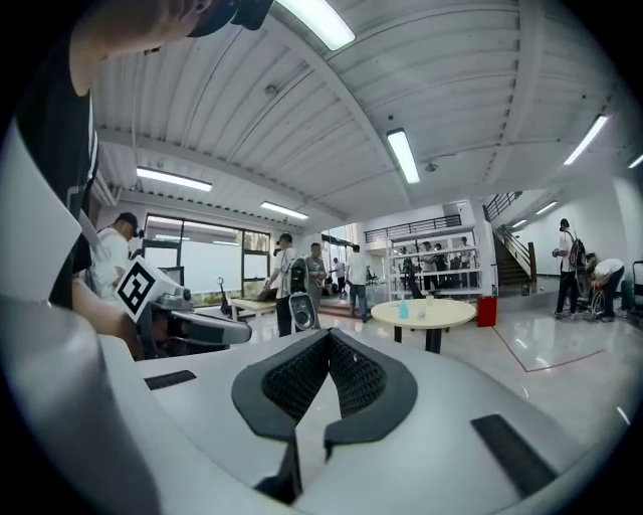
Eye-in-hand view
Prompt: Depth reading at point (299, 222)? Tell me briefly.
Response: It's about 4.94m away.

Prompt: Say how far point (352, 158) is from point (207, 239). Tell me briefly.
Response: Roughly 4.01m.

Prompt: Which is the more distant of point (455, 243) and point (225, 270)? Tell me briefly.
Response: Point (455, 243) lies farther out.

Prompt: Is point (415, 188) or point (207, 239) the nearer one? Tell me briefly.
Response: That would be point (415, 188).

